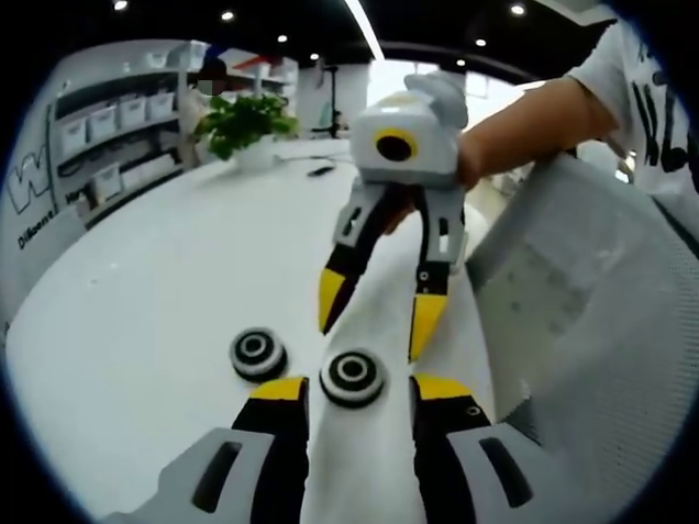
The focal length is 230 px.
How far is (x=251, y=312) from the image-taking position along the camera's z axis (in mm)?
205

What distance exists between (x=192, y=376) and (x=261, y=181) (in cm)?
56.9

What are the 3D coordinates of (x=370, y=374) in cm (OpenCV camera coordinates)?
(1.4, 7.3, 14.0)

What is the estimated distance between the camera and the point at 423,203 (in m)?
0.164

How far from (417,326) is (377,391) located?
5.0 centimetres

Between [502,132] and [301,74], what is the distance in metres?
5.482

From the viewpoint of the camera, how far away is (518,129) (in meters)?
0.176

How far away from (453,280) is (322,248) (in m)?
0.165

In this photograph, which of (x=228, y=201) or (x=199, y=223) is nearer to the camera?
(x=199, y=223)

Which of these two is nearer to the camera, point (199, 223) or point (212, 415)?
point (212, 415)

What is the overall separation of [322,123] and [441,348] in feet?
7.205

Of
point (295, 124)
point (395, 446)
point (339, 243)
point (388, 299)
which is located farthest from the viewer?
point (295, 124)

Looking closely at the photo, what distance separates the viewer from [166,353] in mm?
154

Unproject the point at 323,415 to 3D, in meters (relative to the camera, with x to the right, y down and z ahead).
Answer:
(-0.018, 0.101, 0.129)

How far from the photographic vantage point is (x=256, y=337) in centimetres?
15.8

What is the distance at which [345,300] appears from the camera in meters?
0.181

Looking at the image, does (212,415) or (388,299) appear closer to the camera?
(212,415)

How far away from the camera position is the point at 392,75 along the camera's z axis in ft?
12.295

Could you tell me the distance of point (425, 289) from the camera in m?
0.146

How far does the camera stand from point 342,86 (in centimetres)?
407.7

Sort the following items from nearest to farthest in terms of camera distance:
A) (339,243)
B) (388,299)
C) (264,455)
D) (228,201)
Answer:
1. (264,455)
2. (339,243)
3. (388,299)
4. (228,201)

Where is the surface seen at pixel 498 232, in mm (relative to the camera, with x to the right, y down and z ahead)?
(192, -40, 257)

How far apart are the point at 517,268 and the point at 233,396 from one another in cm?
31.3
